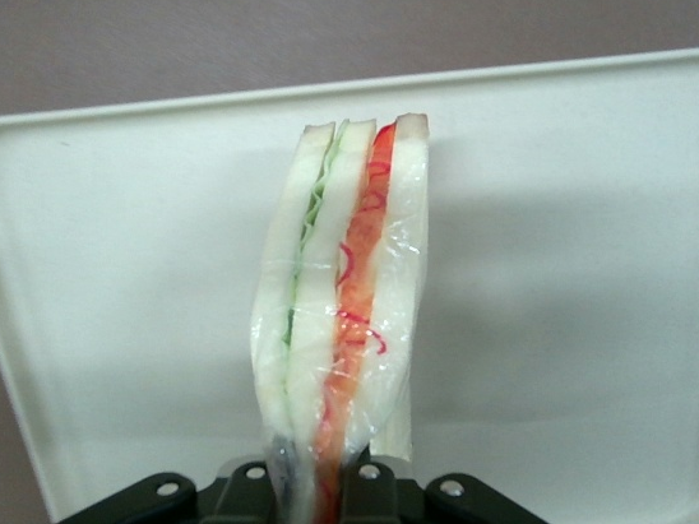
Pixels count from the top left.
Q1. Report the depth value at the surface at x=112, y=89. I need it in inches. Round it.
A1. about 9 in

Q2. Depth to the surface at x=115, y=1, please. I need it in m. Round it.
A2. about 0.22 m

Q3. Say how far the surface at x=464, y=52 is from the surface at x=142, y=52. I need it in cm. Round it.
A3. about 14 cm

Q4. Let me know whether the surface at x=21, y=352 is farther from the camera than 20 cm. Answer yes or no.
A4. yes

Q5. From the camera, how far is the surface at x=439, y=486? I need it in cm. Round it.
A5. about 11 cm

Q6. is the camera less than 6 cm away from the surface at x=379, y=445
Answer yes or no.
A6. no

